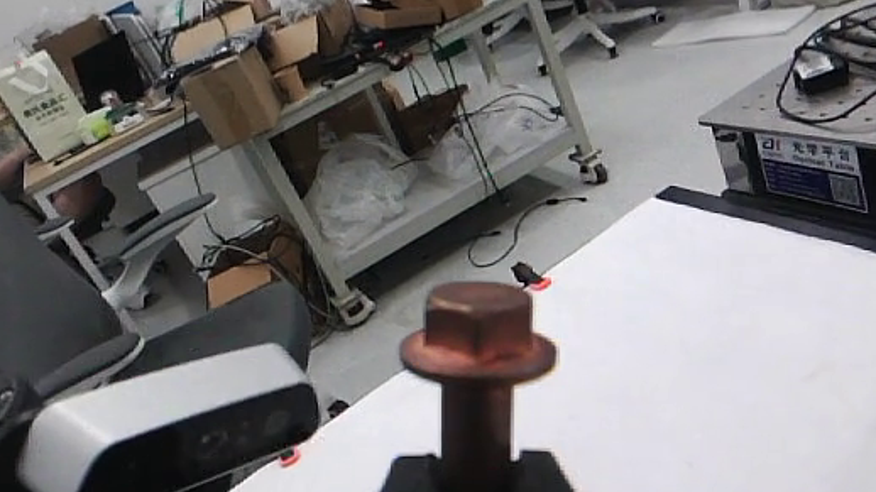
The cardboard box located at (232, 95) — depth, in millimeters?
approx. 2113 millimeters
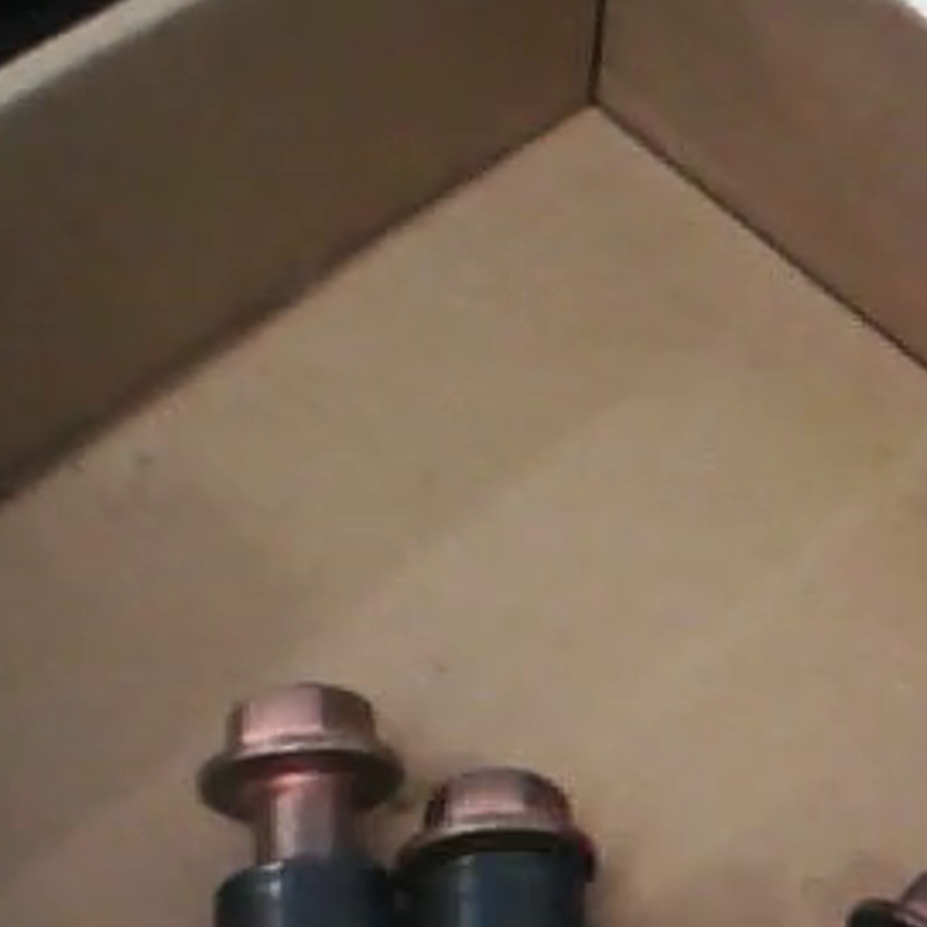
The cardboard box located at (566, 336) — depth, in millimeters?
approx. 220 millimeters
